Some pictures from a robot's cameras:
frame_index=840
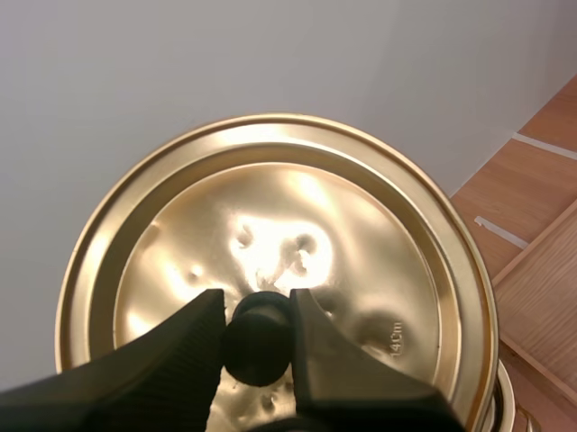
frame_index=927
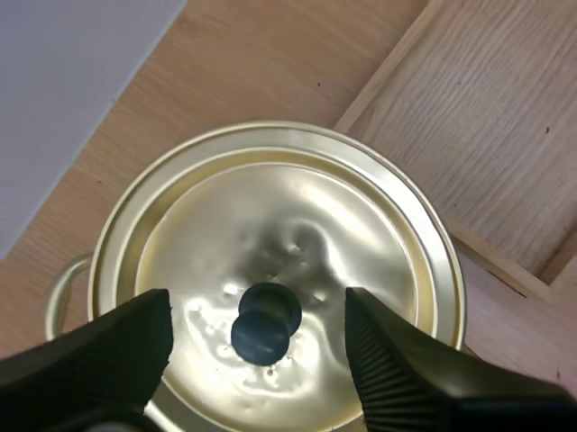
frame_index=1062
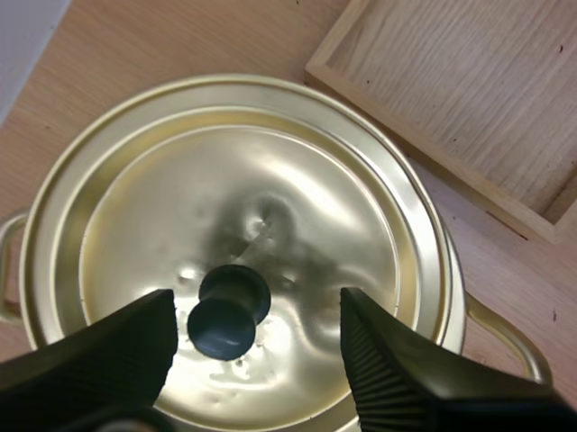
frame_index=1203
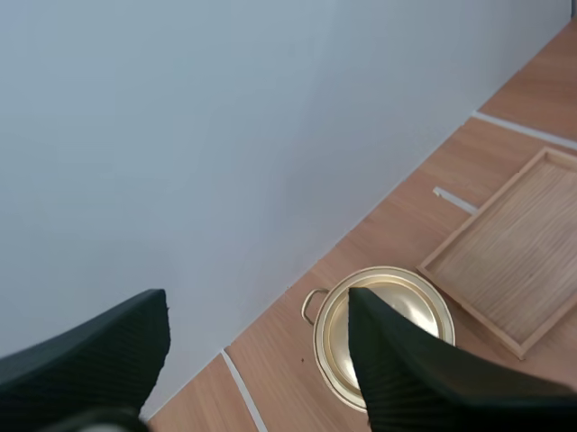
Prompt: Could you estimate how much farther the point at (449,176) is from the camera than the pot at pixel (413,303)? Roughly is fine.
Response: 164 mm.

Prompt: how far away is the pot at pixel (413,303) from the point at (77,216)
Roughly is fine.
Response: 387 mm.

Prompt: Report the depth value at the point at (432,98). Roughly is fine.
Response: 562 mm.

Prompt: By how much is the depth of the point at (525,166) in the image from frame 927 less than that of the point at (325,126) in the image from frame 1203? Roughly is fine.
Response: 266 mm.

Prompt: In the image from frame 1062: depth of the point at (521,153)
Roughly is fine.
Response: 191 mm.

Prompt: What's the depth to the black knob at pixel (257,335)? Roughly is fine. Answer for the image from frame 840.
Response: 107 mm.

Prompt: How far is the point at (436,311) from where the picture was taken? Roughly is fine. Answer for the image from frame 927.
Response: 143 mm.

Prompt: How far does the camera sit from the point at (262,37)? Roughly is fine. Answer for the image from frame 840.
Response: 315 mm.

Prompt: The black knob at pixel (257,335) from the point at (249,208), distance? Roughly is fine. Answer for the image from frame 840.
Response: 53 mm.

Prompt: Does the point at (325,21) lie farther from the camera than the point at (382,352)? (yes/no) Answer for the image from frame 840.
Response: Yes.

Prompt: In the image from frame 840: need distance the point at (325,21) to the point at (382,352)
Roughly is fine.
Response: 310 mm.

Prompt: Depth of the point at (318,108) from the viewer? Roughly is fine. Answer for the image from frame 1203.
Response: 457 mm.

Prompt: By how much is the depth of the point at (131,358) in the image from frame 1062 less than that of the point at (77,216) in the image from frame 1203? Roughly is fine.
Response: 268 mm.

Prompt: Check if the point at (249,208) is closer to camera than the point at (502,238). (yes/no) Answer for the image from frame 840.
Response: Yes.

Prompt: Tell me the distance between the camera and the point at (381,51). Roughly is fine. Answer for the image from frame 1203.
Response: 463 mm.

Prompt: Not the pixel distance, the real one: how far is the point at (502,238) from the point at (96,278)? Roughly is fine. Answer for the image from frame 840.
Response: 575 mm.

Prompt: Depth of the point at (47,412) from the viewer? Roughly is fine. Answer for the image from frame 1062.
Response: 65 mm.

